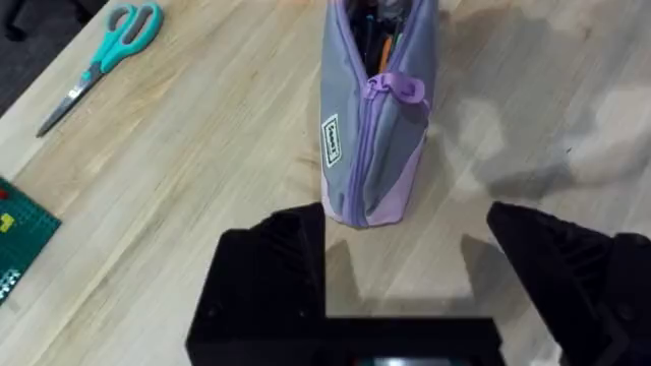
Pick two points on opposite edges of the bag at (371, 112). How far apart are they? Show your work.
Real size ≈ 8.7 cm
Opposite edges: (321, 112), (430, 114)
Size in pixels = √((430 − 321)² + (114 − 112)²) = 109 px
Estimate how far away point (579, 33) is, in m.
0.34
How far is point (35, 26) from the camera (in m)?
1.85
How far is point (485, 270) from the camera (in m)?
0.29
